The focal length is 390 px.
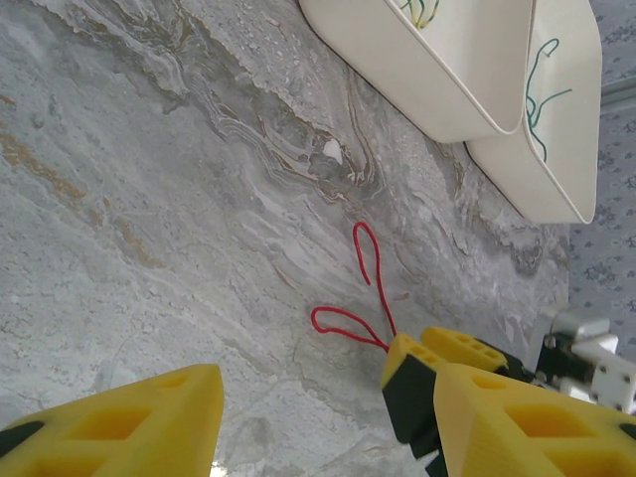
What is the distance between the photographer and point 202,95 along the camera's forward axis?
0.792 feet

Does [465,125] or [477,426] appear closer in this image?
[477,426]

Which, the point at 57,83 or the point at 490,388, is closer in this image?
the point at 490,388

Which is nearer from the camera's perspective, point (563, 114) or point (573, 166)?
point (573, 166)

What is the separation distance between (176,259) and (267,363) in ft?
0.30

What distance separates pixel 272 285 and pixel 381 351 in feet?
0.42

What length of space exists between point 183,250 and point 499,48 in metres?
0.40

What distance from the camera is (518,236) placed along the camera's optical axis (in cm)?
54.9

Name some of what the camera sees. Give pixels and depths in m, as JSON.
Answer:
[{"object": "trays", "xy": [417, 70], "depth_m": 0.304}]

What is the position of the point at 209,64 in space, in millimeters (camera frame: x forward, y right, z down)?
(246, -72, -111)

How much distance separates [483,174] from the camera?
48.9 cm

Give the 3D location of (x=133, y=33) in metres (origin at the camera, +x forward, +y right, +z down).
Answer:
(0.216, -0.106, -0.115)

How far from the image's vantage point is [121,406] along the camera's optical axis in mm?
72

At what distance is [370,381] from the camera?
12.84 inches

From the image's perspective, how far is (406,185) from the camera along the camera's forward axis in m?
0.38

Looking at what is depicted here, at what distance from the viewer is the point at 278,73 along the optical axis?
11.15 inches

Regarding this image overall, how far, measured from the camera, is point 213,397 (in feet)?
0.29

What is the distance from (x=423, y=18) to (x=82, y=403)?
457 millimetres
